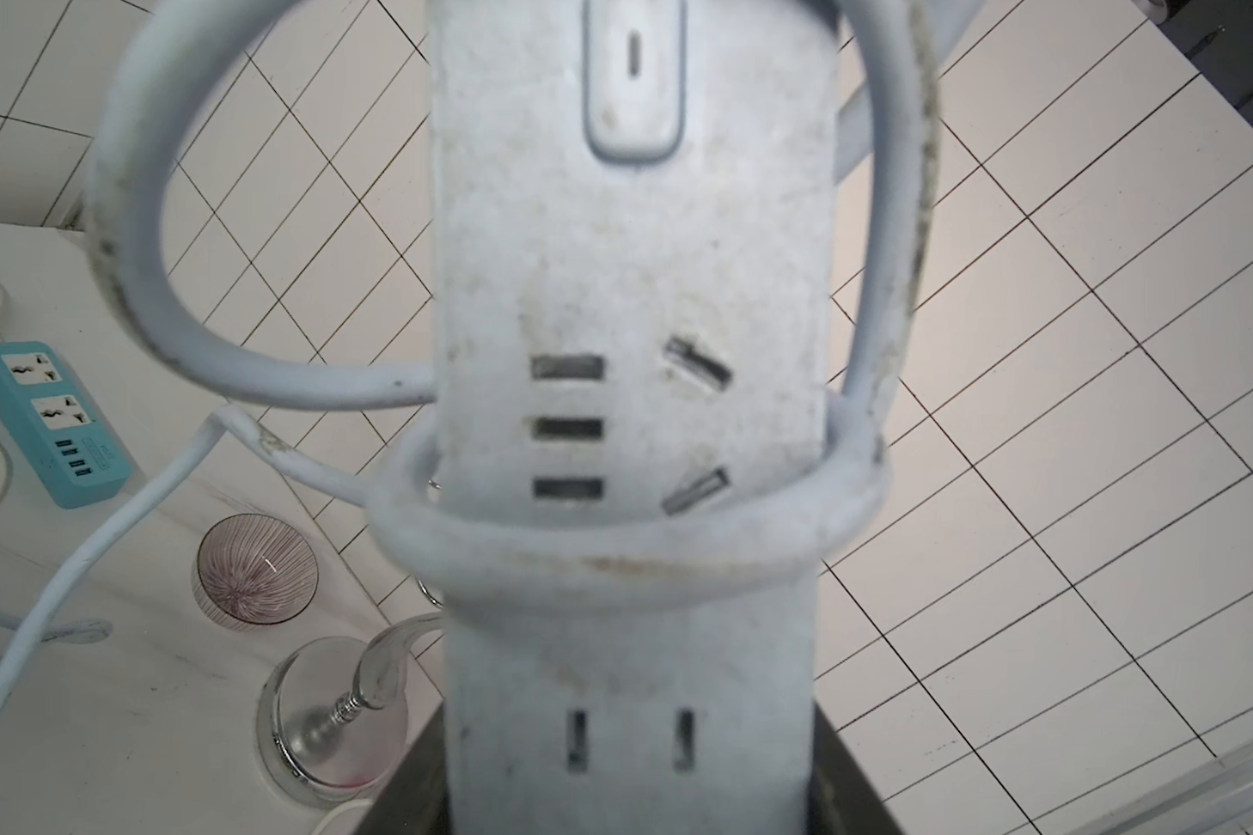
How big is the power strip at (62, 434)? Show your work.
Actual size ~ 16.6 cm
Edge pixels: (2, 343), (105, 499)
Size in pixels = sqrt((105 - 2)**2 + (499 - 343)**2) = 187 px
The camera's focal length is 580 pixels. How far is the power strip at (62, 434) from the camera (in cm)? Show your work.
Depth = focal length * actual size / size in pixels = 580 * 16.6 / 187 = 51.5 cm
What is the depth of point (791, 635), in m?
0.07
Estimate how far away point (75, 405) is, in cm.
54.4
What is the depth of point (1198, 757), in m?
0.49
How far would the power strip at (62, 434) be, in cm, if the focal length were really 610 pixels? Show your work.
Depth = focal length * actual size / size in pixels = 610 * 16.6 / 187 = 54.1 cm
